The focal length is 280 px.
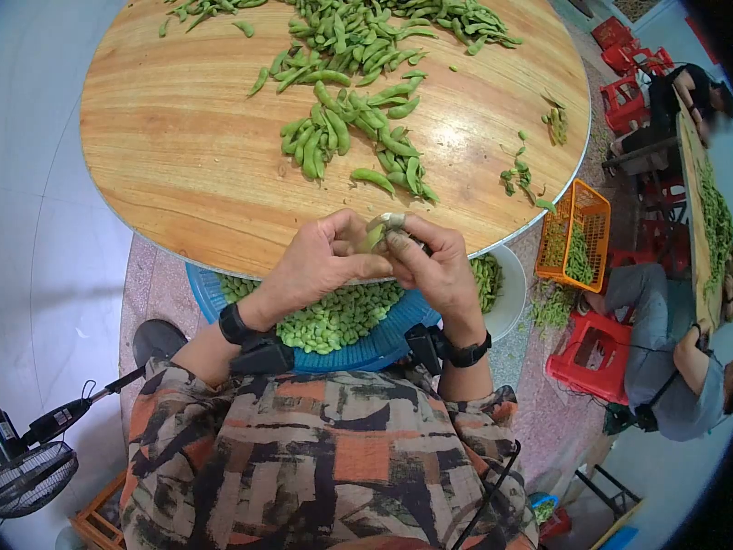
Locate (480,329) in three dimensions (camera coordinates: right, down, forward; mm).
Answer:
(128, 60, 291)

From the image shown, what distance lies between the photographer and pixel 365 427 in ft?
0.863

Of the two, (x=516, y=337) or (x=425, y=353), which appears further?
(x=516, y=337)

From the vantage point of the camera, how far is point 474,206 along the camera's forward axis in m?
0.345

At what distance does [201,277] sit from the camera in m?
0.374

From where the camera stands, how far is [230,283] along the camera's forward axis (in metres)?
0.404

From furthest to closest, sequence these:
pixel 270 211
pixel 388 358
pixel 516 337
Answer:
1. pixel 516 337
2. pixel 388 358
3. pixel 270 211

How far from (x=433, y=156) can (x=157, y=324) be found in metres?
1.379

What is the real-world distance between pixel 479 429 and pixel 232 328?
1.013 ft

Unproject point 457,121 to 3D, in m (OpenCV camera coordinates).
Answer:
(0.133, -0.210, 0.335)

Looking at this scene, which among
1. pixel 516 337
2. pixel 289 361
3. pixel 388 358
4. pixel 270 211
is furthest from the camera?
pixel 516 337

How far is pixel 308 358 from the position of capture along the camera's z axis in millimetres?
408

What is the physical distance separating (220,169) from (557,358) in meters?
1.604

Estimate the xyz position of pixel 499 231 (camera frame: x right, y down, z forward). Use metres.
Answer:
(0.182, -0.057, 0.350)

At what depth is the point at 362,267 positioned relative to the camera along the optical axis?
256mm

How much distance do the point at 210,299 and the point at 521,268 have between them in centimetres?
81.2

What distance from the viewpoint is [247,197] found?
318mm

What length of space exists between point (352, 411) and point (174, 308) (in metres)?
1.128

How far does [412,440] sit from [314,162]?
1.078ft

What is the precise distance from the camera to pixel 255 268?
0.325 m

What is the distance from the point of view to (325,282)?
25.0cm

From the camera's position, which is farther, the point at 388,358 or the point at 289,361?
the point at 388,358
